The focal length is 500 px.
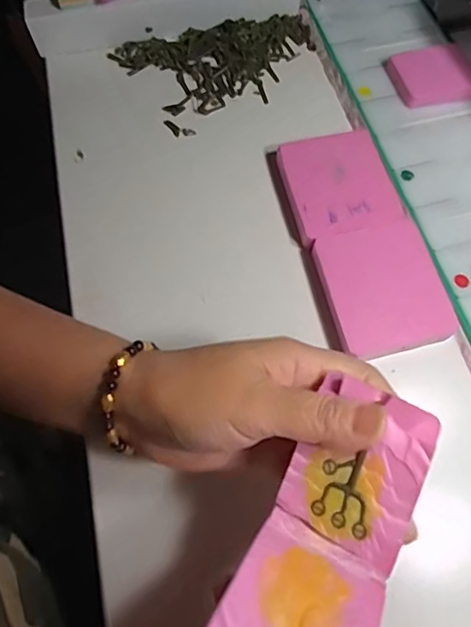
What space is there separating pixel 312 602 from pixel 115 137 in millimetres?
353

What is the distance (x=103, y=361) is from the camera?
0.27m

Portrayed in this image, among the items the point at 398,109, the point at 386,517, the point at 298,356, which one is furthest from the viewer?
the point at 398,109

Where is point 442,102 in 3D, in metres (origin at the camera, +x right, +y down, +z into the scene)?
(0.186, -0.190, 0.409)

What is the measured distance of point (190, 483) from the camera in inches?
13.24

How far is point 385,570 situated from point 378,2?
484 millimetres

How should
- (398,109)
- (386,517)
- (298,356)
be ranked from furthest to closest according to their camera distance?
(398,109)
(298,356)
(386,517)

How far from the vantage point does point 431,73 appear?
0.41 metres

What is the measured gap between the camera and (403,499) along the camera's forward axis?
233 millimetres

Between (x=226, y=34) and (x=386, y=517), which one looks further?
(x=226, y=34)

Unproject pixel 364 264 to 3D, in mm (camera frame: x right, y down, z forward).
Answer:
(94, -40, 358)

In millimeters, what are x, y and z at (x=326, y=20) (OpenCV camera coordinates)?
(91, -293, 446)

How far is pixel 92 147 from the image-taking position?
0.41 metres

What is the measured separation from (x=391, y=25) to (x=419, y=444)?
0.41 metres

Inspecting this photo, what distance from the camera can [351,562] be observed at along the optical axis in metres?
0.24

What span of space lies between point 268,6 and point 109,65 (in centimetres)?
16.3

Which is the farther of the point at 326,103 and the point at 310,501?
the point at 326,103

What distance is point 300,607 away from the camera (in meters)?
0.21

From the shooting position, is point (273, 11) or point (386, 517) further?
point (273, 11)

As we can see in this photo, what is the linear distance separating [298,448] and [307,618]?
6.0cm

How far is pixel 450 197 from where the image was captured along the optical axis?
1.257ft

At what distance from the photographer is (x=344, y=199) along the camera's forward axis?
0.37 metres
